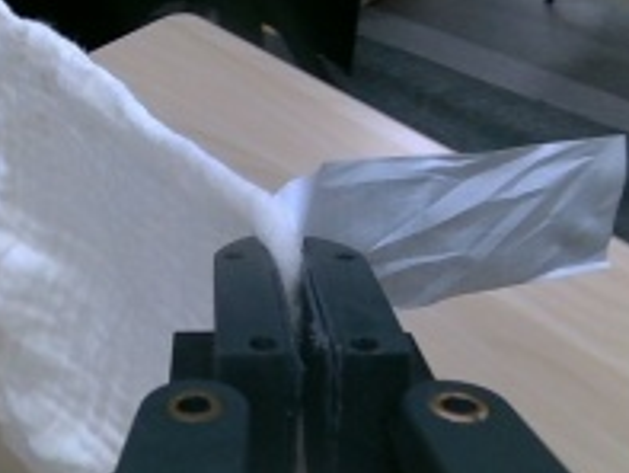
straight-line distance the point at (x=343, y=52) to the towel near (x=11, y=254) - 54.1 inches.
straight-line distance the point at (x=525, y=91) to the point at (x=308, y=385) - 64.0 inches.
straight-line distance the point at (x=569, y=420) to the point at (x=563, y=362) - 1.3 inches.
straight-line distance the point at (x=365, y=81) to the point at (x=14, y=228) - 60.4 inches.
